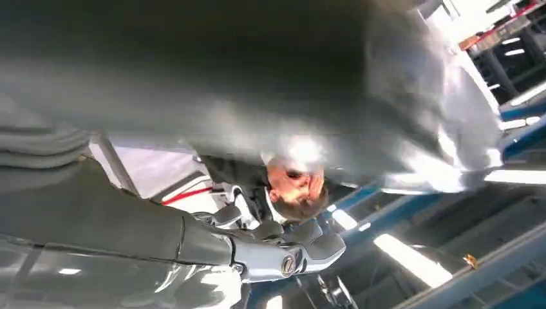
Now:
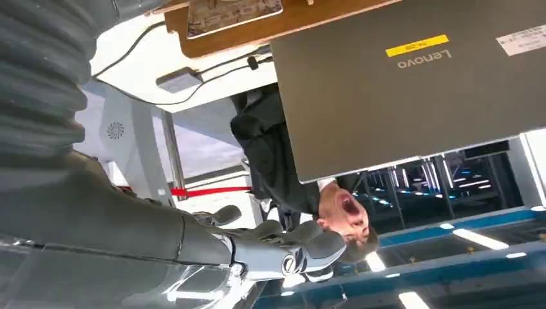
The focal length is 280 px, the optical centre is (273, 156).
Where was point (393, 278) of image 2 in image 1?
[366, 229]
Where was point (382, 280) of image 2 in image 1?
[358, 233]
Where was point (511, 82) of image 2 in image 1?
out of view
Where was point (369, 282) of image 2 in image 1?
[350, 238]
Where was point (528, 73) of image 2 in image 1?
out of view
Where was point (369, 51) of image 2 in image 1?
out of view
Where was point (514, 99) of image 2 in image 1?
out of view
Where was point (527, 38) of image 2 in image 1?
out of view
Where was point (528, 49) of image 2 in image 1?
out of view
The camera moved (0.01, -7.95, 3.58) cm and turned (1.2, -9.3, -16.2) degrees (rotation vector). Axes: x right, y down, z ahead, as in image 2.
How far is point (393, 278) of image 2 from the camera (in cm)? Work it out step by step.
Match in image 1: (366, 229)
Lens distortion: small
Without the rotation = (366, 229) rotated by (-1.2, 9.3, 16.2) degrees = (392, 272)
Shift in y = 272 - 278 = -6 px, too small to triangulate
Depth ≈ 353.4 cm
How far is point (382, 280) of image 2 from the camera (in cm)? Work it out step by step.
Match in image 1: (358, 233)
Lens distortion: small
Without the rotation = (358, 233) rotated by (-1.2, 9.3, 16.2) degrees = (383, 273)
Shift in y = 273 - 280 = -7 px, too small to triangulate
Depth ≈ 355.2 cm
